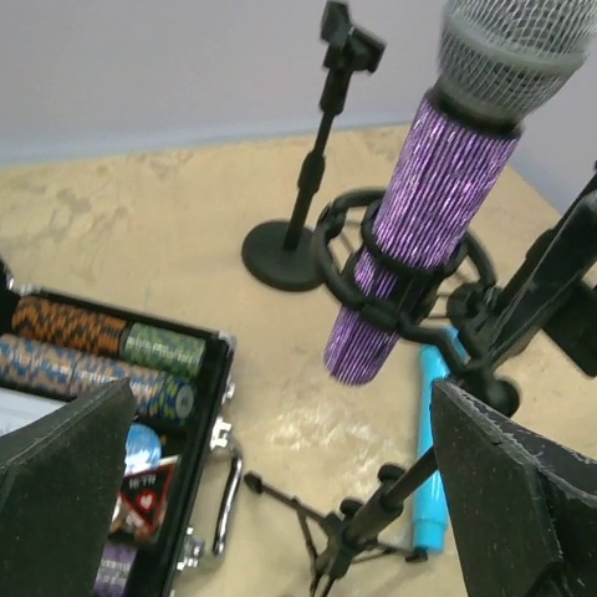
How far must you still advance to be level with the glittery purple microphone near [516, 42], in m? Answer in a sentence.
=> Projected onto the approach axis, the distance from the fingertips to the glittery purple microphone near [516, 42] comes to 0.088 meters.
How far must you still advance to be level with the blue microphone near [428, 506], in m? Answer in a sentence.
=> Projected onto the approach axis, the distance from the fingertips to the blue microphone near [428, 506] comes to 0.095 meters.
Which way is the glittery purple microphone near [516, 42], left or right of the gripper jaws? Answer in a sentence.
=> To grasp the glittery purple microphone near [516, 42], the jaws have to slide right.
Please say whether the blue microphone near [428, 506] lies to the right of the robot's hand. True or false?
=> True.
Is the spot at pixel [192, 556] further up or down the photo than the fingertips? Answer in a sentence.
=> The spot at pixel [192, 556] is further down in the photo.
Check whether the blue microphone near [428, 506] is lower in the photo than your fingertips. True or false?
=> True.
